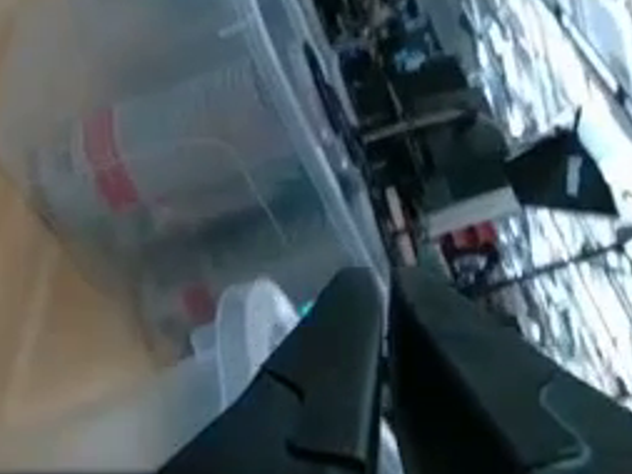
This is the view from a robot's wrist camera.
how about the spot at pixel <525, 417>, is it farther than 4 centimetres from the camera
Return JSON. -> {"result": true}
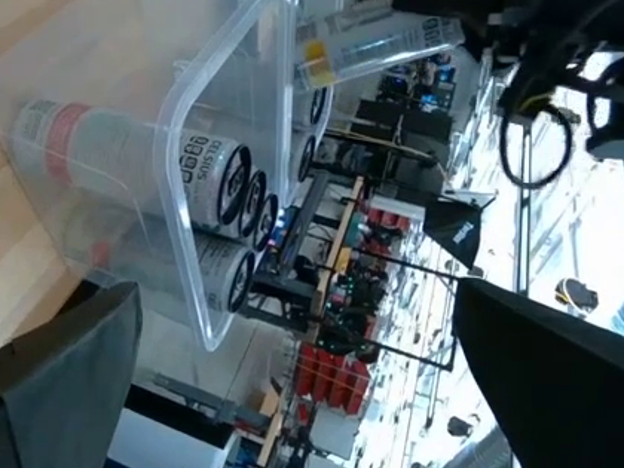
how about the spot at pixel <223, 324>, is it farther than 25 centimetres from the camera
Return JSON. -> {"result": true}
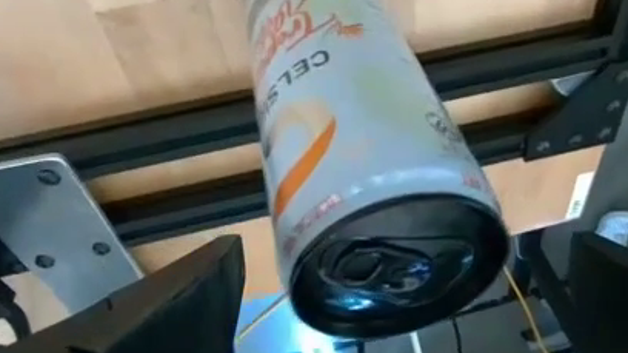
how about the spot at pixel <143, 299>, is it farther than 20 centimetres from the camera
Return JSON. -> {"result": false}
